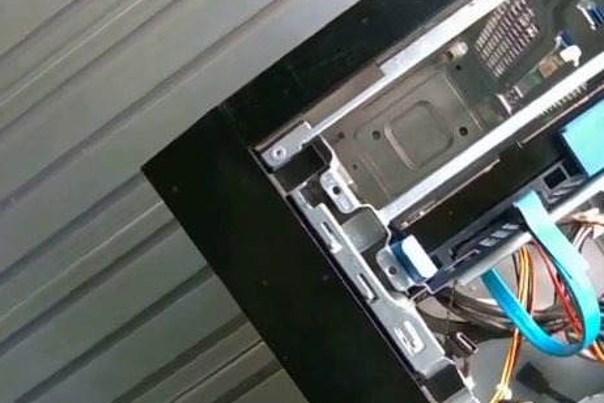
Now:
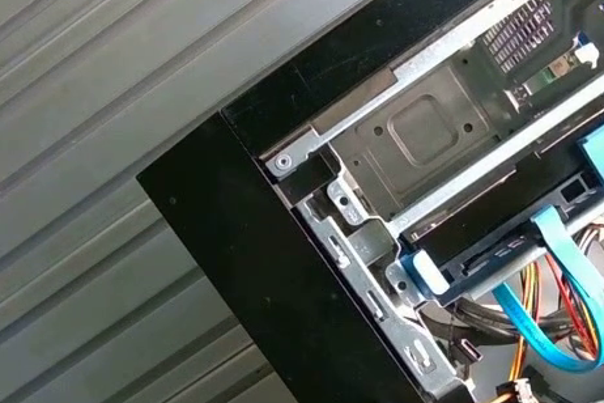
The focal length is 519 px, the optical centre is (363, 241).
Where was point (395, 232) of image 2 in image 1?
[385, 219]
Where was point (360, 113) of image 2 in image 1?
[349, 106]
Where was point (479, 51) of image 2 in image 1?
[471, 58]
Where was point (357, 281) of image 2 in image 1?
[349, 265]
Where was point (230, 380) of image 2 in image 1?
[234, 380]
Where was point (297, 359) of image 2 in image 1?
[292, 339]
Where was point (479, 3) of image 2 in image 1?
[459, 1]
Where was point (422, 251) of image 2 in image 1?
[411, 237]
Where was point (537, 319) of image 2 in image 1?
[532, 312]
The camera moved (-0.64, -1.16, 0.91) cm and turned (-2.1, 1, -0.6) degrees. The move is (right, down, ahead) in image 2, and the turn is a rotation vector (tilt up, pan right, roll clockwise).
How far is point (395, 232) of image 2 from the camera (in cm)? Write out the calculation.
Same point in image 1: (385, 219)
Lens distortion: small
With the camera's turn undone = (385, 219) rotated by (2.1, -1, 0.6) degrees = (376, 200)
Parallax in y = 200 - 232 = -32 px
Pixels from centre = 200 - 241 = -41 px
Depth = (focal length · move down - pixels from centre · move ahead) / parallax = (519 · (-1.16) - (-41) · 0.91) / (-32) = (-602.04 - (-37.31)) / (-32) = -564.73 / (-32) = 17.6 cm
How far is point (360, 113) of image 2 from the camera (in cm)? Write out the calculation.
Same point in image 1: (349, 106)
Lens distortion: small
With the camera's turn undone = (349, 106) rotated by (2.1, -1, 0.6) degrees = (341, 85)
Parallax in y = 85 - 113 = -28 px
Pixels from centre = 85 - 241 = -156 px
Depth = (focal length · move down - pixels from centre · move ahead) / parallax = (519 · (-1.16) - (-156) · 0.91) / (-28) = (-602.04 - (-141.96)) / (-28) = -460.08 / (-28) = 16.4 cm
